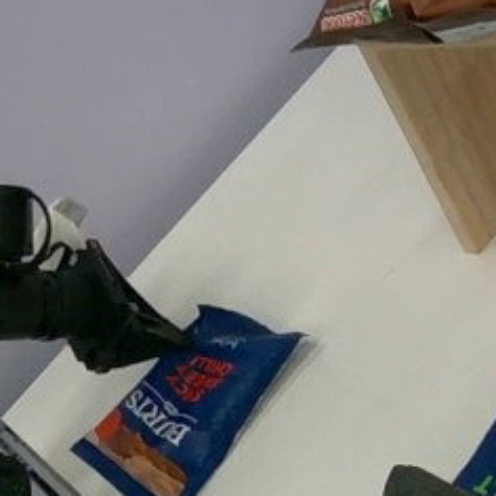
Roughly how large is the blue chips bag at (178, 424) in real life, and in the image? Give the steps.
Real span ~ 18.9 cm
Edges: (121, 490), (264, 328)
Span in pixels = sqrt((264 - 121)**2 + (490 - 328)**2) = 216 px
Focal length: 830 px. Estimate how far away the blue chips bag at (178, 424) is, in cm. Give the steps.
Depth = focal length * real span / span in pixels = 830 * 18.9 / 216 = 72.6 cm
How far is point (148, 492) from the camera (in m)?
0.694
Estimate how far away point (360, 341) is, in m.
0.671
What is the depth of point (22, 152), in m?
0.900
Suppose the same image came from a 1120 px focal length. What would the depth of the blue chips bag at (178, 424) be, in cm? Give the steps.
Depth = focal length * real span / span in pixels = 1120 * 18.9 / 216 = 98.0 cm
